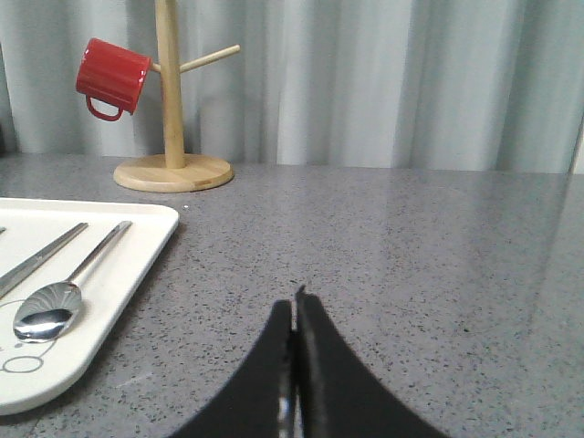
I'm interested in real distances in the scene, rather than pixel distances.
A straight line from pixel <389, 68> to pixel <43, 116> would be 50.7 centimetres long.
The distance between the lens and pixel <25, 42> is 62.7 centimetres.
Out of pixel <389, 68> and pixel <535, 378>, the one further from the camera is pixel <389, 68>.
Depth-wise, pixel <43, 116> exceeds pixel <226, 268> by 30.4 centimetres.
